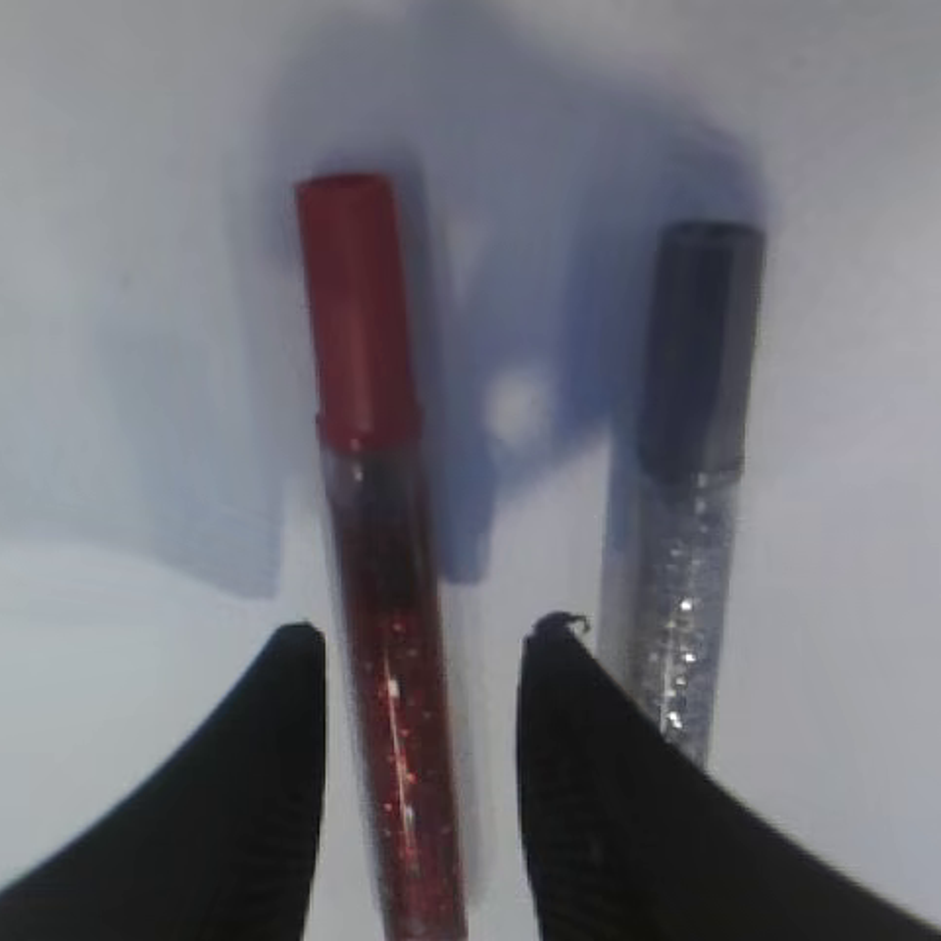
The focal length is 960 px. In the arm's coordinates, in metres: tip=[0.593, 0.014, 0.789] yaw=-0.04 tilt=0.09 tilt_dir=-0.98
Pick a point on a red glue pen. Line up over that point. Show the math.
Red glue pen: pixel (371, 551)
Where the gripper would land: (419, 625)
Gap right in the picture ≈ -0.006 m
Gap up in the picture ≈ 0.012 m
Picture right, in the arm's axes = (cos(yaw), sin(yaw)) = (cos(-0.04), sin(-0.04)) = (0.999, -0.040)
Picture up, in the arm's axes = (-sin(yaw), cos(yaw)) = (0.040, 0.999)
Move = gap right × picture right + gap up × picture up = -0.006 × (0.999, -0.040) + 0.012 × (0.040, 0.999) = (-0.006, 0.012) m
Target = tip + move = (0.593, 0.014) + (-0.006, 0.012) = (0.587, 0.026) m
Length of the move = √((-0.006)² + 0.012²) = 0.013 m
Lined up to begin with (within 0.02 m)? 0.013 < 0.02, so yes
